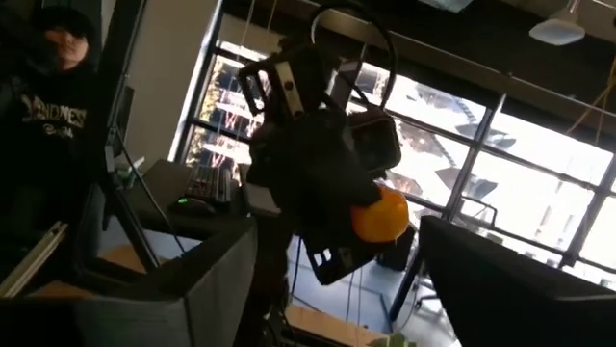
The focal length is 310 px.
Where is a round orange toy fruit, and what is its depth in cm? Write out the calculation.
Pixel: (379, 220)
Opposite edges: (358, 235), (404, 198)
Size in the image = √((404 − 358)² + (235 − 198)²) = 59 px
True size ≈ 3.1 cm
Distance = focal length × true size ÷ size in the image = 310 × 3.1 ÷ 59 = 16.3 cm
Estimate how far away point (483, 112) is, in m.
3.35
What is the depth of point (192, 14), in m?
3.05
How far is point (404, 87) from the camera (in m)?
3.35
